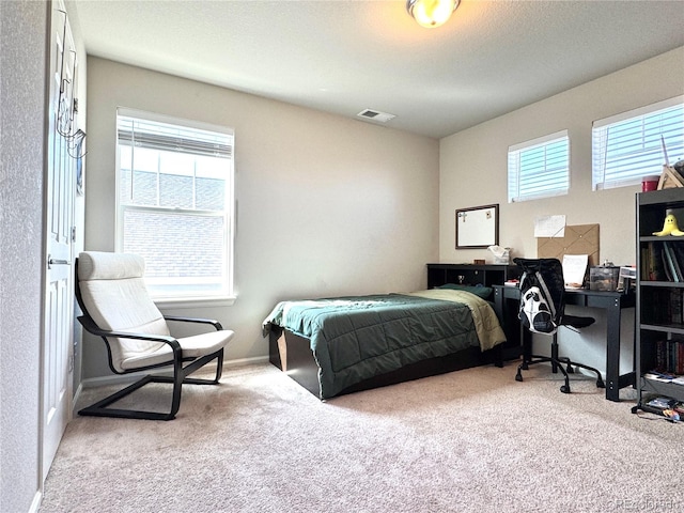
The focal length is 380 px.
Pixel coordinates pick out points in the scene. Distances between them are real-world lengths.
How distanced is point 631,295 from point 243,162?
3397 millimetres

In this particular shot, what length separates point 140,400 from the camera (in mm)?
2643

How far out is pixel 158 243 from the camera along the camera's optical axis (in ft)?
10.7

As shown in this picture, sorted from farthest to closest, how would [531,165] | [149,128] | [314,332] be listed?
[531,165] → [149,128] → [314,332]

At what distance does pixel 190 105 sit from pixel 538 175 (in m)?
3.37

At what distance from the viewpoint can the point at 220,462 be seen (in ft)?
6.04

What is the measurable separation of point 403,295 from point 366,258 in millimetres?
612

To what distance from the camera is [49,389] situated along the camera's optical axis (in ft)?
5.88

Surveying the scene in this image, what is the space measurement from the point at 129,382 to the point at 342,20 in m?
3.15

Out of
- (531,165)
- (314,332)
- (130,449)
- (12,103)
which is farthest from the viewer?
(531,165)

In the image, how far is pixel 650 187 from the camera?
2.62 metres

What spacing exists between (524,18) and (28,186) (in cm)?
284

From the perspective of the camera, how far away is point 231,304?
351 cm

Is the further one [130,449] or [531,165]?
[531,165]

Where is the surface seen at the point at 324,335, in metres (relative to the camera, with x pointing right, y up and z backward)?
(-0.13, -0.56, -2.67)

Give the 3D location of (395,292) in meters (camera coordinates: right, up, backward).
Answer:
(0.65, -0.43, -4.52)

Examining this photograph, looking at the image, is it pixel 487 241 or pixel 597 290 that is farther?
pixel 487 241

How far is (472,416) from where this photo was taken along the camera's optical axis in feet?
7.88

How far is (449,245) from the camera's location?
473 cm

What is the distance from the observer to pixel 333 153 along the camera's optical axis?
4.11m

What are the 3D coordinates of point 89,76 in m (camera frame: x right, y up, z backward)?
(-2.01, 1.43, -2.99)

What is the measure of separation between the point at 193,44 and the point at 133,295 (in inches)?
75.8

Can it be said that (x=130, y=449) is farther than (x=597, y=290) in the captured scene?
No
